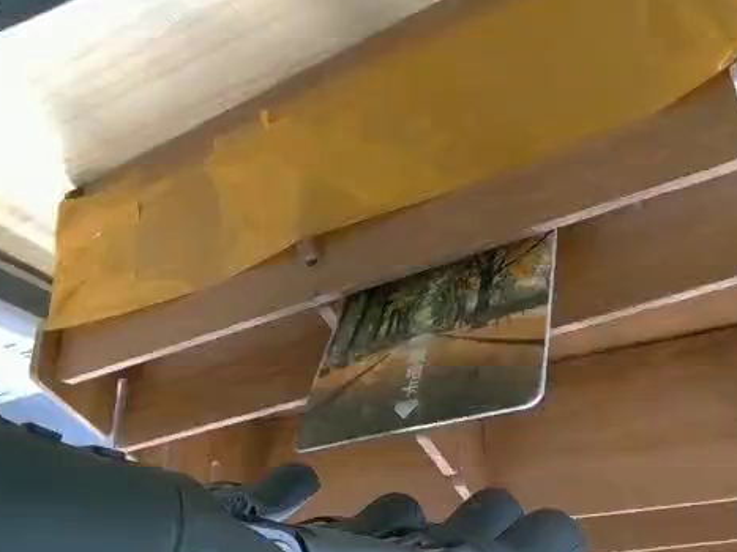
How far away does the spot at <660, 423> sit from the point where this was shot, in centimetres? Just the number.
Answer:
20.0
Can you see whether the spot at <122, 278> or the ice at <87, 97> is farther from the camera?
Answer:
ice not visible
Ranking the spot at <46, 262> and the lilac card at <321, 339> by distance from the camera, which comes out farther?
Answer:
not in the image
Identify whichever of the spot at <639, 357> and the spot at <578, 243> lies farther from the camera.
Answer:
spot at <639, 357>
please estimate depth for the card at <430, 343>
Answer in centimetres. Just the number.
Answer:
13.6
